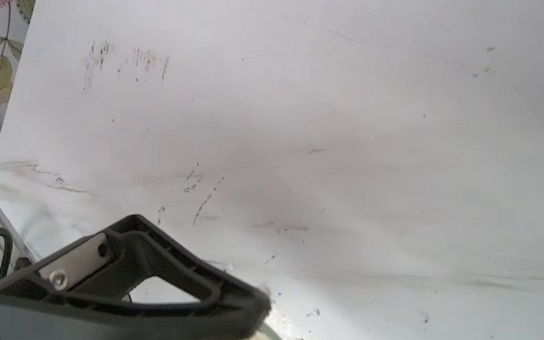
Please report the distance between the lens and point [515, 238].
Answer: 228 millimeters
Please report the distance between the lens and point [533, 168].
Answer: 228 millimeters
Please report the distance between the lens and point [112, 94].
Answer: 386 millimeters
Please report the distance between the lens and point [429, 16].
Answer: 258 millimeters
Please report the distance between the lens and point [147, 232].
Answer: 141 millimeters
Please report the distance between the lens and point [233, 176].
Answer: 310 millimeters
Estimate, in the real 3D scene, the distance from point [233, 176] to point [533, 168].
Answer: 185 millimeters
